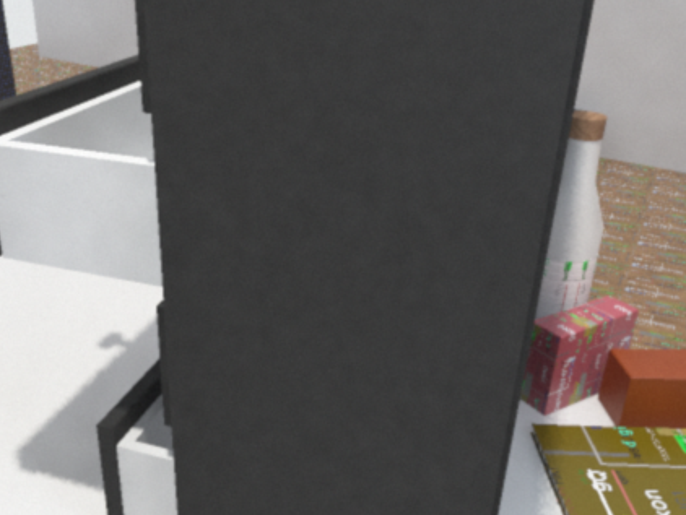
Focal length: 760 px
The scene depth at the block @ (662, 389) is 0.617 metres.
The segment joining the block @ (662, 389) and the box @ (574, 353) has a length of 0.070 metres.
The camera's distance to the surface at (610, 400) comes out to 0.645 metres.
The surface at (494, 111) appears at a camera distance of 0.305 metres.
Of the two, the surface at (408, 267) and the surface at (65, 415), the farther is the surface at (65, 415).
Seen from the camera, the book @ (677, 496) lies at a depth of 0.551 metres.
